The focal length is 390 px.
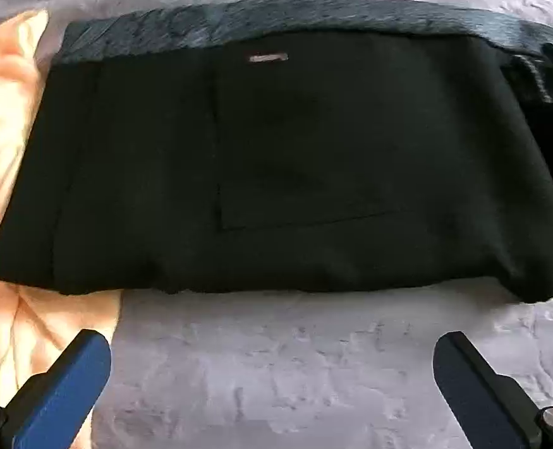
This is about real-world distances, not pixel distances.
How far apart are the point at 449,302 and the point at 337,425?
92mm

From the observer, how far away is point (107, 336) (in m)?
0.191

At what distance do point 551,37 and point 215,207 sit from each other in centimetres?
30.0

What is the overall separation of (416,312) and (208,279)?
11.3 centimetres

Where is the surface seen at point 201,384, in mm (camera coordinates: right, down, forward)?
(-39, 84, 191)

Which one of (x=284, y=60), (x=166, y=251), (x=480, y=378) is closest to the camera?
(x=480, y=378)

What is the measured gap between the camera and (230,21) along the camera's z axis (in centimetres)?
22.3

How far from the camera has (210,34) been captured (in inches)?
8.75

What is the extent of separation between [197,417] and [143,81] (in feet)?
0.640

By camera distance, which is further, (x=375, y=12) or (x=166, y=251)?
(x=375, y=12)

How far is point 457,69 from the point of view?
0.739 feet

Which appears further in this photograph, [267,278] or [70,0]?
[70,0]

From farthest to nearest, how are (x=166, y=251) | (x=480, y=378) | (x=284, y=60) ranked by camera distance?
(x=284, y=60), (x=166, y=251), (x=480, y=378)

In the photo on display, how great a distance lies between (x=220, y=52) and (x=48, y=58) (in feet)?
0.460

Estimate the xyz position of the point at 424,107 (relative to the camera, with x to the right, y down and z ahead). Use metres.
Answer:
(0.089, -0.070, 0.216)

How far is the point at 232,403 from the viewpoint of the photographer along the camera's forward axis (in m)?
0.189

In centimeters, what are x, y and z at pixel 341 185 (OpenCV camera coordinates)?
(3.4, -2.0, 20.1)

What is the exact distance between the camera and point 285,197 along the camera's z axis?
0.198m

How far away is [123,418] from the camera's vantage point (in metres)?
0.184

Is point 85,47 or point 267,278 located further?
point 85,47

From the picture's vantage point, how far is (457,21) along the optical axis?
0.759 feet

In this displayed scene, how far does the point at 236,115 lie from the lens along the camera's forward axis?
209 millimetres

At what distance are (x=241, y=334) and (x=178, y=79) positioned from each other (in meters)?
0.150
